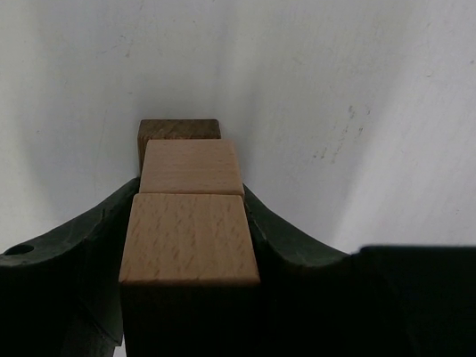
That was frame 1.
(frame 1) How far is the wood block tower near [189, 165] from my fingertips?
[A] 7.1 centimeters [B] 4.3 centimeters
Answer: [B] 4.3 centimeters
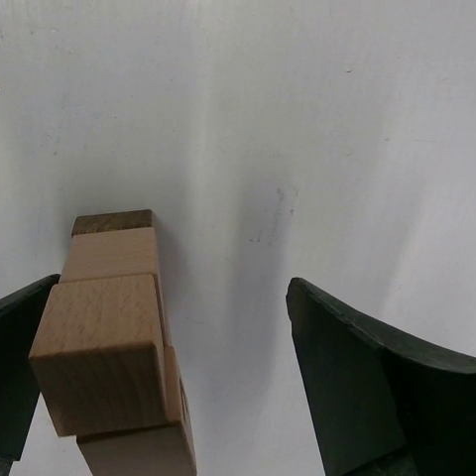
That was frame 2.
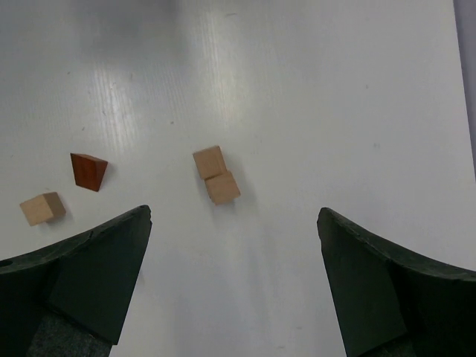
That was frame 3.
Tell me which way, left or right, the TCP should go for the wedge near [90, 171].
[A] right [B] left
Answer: [B] left
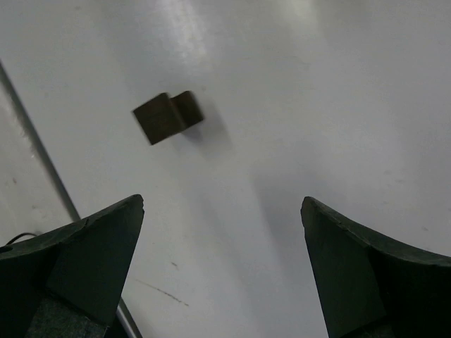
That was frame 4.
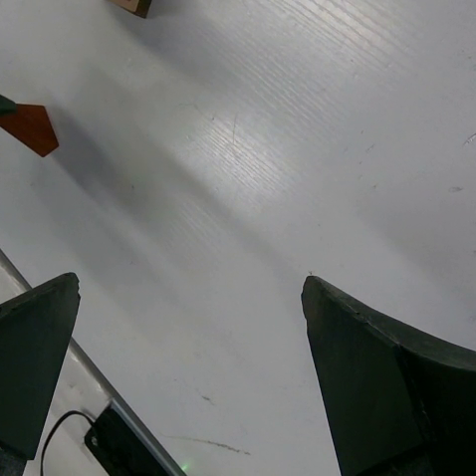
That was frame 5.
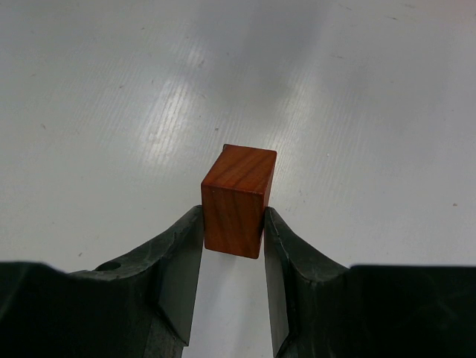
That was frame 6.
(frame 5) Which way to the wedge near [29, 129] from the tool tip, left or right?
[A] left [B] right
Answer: [A] left
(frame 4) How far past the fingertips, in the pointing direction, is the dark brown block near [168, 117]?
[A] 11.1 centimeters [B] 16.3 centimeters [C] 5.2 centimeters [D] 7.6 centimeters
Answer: [D] 7.6 centimeters
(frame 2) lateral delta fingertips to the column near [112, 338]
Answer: 1.2 centimeters to the left
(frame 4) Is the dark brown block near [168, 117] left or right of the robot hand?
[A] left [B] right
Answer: [A] left
